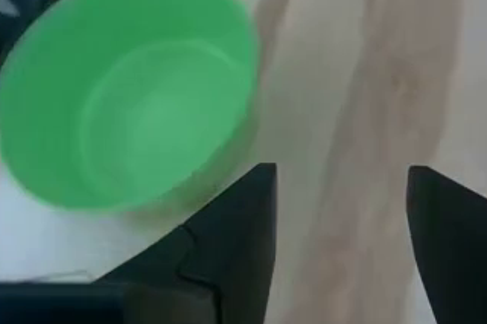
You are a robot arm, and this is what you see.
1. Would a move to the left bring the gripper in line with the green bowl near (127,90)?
yes
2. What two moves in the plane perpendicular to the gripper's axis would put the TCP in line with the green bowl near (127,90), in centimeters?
left by 10.2 centimeters / down by 2.9 centimeters
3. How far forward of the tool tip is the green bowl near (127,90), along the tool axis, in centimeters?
approx. 14.5 centimeters
